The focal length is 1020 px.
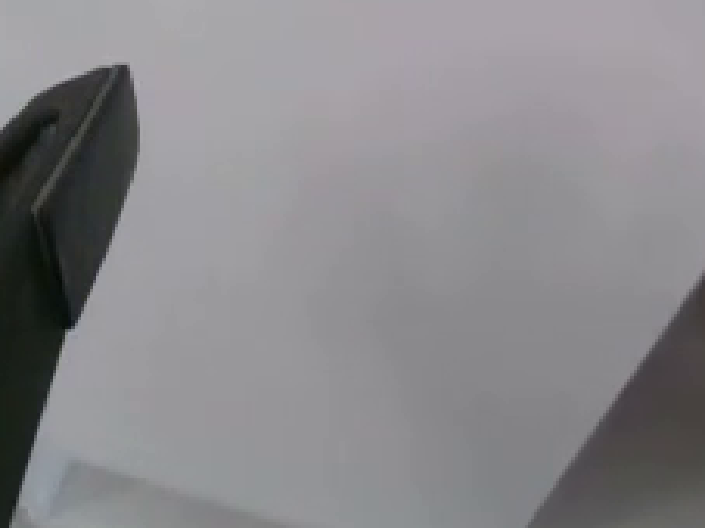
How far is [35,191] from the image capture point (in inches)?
4.01

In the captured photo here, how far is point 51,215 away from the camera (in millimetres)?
102

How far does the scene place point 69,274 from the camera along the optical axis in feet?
0.356

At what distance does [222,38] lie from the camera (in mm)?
194

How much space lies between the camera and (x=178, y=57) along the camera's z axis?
0.201m

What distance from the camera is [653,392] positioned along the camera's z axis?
22.39 inches

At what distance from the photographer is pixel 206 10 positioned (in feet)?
0.618

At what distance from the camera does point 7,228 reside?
0.319 ft
